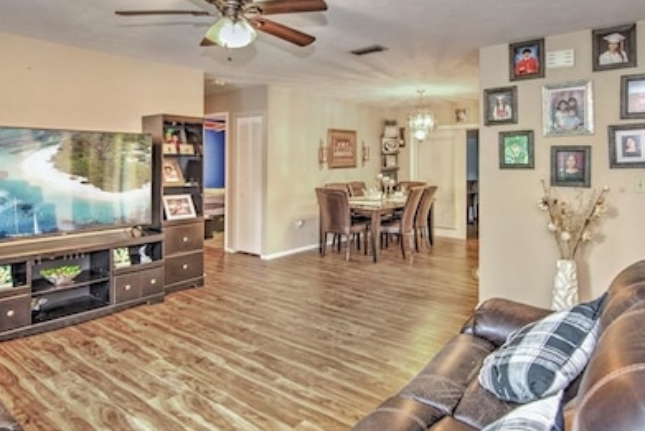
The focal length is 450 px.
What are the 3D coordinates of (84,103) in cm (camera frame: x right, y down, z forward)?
(-222, -106, 412)

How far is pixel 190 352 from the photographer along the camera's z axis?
10.5 ft

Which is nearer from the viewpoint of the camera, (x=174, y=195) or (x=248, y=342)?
(x=248, y=342)

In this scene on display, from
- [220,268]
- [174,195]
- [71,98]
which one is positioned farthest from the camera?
[220,268]

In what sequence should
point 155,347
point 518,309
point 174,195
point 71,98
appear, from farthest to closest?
point 174,195 → point 71,98 → point 155,347 → point 518,309

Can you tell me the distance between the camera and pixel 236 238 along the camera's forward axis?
679 centimetres

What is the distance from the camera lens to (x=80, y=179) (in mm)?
3918

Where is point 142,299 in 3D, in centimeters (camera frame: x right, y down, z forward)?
(-168, 77, 423)

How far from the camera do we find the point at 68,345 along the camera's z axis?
3333 millimetres

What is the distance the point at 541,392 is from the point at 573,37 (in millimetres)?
3152

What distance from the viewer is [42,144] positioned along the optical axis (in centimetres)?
365

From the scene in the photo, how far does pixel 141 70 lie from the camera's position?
14.8ft

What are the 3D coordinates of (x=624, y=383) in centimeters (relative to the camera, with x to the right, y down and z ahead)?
(52, 29, 79)

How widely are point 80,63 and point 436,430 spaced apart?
13.8 feet

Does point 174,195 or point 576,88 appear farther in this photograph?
point 174,195

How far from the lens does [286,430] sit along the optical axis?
2311 millimetres

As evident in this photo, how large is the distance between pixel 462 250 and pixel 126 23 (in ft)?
17.8

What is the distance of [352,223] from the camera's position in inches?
259

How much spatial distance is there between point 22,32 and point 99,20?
32.9 inches

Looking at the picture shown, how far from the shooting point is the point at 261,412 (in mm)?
2469

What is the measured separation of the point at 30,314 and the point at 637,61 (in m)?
5.03

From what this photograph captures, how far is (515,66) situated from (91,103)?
3.88m
